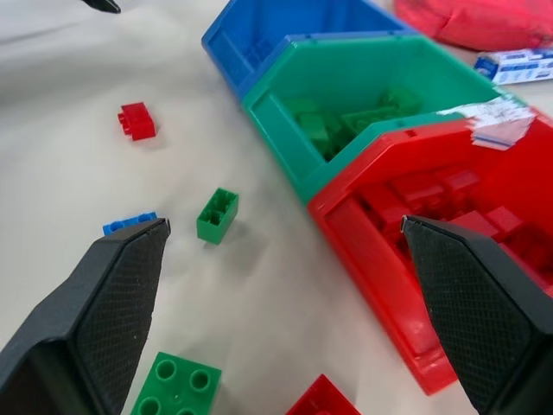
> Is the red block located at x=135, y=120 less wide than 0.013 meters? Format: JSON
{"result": false}
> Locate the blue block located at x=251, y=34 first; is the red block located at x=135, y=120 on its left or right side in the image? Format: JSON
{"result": "left"}
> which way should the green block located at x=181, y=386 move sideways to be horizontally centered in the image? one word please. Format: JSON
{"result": "right"}
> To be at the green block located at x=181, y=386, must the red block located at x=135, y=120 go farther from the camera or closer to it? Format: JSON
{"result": "closer"}
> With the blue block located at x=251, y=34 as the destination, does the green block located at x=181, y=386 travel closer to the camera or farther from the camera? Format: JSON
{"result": "farther"}
